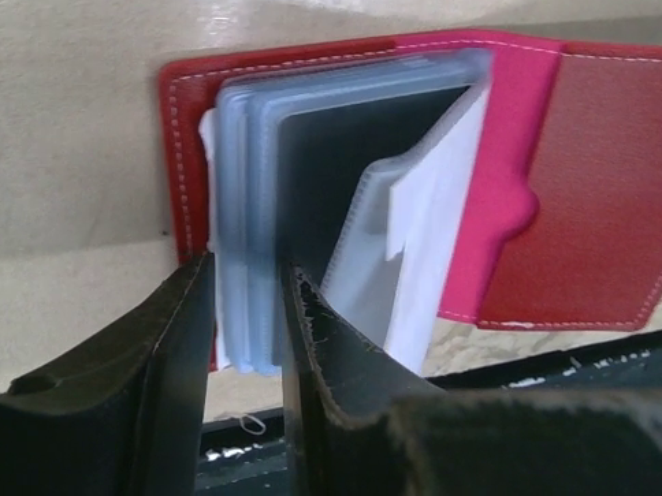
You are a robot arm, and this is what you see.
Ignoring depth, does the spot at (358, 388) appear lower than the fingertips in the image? Yes.
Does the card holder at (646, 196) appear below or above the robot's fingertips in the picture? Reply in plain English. In the picture, the card holder at (646, 196) is above the robot's fingertips.
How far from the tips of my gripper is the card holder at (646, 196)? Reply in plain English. Estimated at 4.5 inches.
